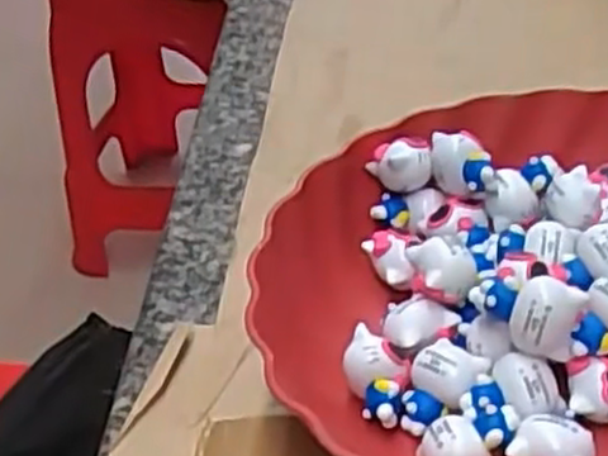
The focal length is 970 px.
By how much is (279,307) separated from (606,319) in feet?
0.38

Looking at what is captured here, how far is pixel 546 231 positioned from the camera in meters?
0.36

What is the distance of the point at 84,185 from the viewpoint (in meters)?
1.89

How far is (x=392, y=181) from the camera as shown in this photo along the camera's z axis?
0.40 meters

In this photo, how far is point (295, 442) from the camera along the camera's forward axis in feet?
1.09

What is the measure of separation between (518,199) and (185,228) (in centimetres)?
15.9

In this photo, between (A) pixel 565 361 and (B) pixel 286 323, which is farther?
(B) pixel 286 323

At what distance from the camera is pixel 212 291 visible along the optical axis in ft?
1.38

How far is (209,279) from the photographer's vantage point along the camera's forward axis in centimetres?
42.6

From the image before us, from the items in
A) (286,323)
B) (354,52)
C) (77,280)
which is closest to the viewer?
(286,323)

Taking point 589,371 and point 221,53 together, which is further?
point 221,53

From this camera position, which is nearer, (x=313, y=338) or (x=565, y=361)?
(x=565, y=361)

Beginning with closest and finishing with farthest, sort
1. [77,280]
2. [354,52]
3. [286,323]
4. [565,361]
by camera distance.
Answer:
1. [565,361]
2. [286,323]
3. [354,52]
4. [77,280]

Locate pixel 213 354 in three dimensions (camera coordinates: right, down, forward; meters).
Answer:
(-0.035, 0.050, 0.385)

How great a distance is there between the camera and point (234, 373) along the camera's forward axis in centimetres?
36.8

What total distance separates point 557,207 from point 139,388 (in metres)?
0.17

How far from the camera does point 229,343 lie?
38.9 centimetres

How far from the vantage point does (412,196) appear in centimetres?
40.3

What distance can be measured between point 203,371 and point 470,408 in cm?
11.3

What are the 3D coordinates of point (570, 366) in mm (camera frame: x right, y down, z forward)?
(89, 46, 314)

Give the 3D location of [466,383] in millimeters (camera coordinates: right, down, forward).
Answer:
(54, 52, 319)

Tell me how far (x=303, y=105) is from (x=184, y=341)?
21.7 cm

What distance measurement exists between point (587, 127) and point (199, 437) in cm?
21.9
